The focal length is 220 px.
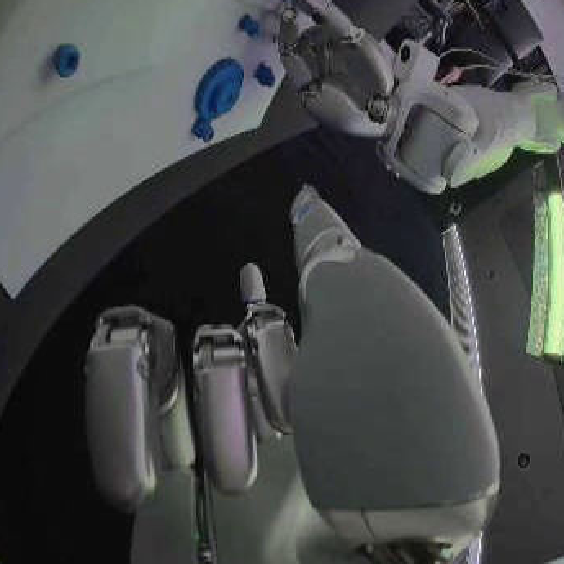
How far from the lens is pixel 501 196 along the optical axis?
1478mm

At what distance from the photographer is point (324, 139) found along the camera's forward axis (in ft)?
4.622

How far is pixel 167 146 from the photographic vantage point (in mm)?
215

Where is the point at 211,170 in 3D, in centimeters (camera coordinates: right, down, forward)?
(-12.5, -15.4, 36.3)

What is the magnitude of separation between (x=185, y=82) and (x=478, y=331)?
181.0 centimetres

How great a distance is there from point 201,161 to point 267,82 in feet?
0.443

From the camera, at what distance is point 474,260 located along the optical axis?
145.9 cm

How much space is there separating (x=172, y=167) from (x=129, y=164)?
89mm

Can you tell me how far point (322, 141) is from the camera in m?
1.393

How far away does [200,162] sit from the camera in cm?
31.7

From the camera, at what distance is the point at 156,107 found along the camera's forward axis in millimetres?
162

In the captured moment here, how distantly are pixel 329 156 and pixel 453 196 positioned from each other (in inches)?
62.48

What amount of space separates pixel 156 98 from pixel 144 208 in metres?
0.139

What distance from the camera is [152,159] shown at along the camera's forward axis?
0.208 m

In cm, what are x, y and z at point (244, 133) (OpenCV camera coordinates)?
(-7.2, -21.2, 36.5)

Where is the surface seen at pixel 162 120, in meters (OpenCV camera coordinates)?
(-0.119, -0.125, 0.181)

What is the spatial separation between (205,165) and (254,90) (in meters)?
0.121

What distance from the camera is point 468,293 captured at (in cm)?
137.4
